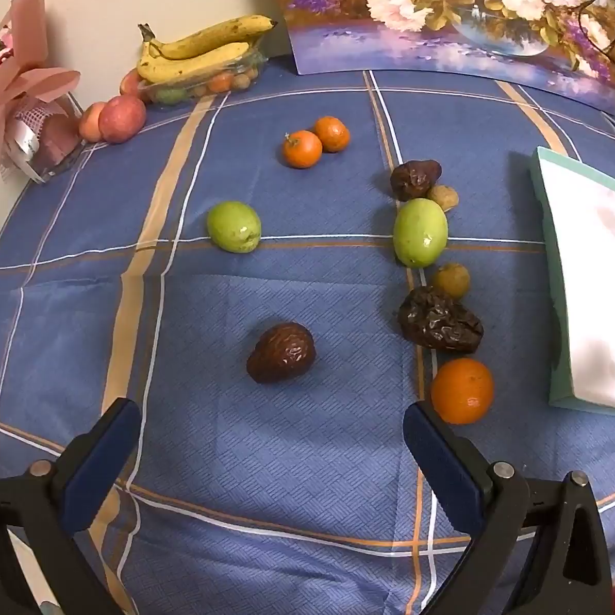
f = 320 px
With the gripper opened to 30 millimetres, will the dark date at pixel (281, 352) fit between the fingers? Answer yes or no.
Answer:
no
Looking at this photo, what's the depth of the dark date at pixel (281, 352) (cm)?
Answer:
18.0 centimetres
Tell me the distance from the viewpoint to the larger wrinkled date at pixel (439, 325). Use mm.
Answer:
162 millimetres
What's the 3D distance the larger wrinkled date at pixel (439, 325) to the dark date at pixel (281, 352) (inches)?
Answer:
3.7 inches
